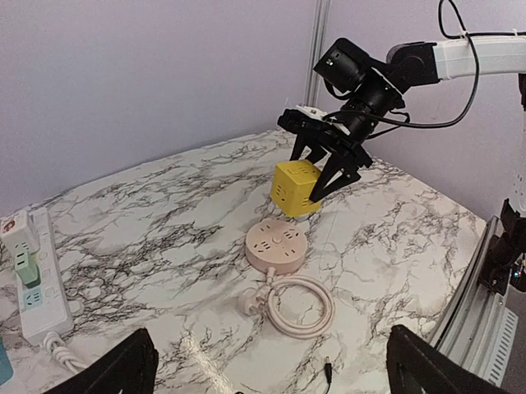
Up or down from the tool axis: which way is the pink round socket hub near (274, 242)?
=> down
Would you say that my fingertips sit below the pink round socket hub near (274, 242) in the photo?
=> yes
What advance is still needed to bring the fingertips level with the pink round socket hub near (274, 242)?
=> ~31.3 centimetres
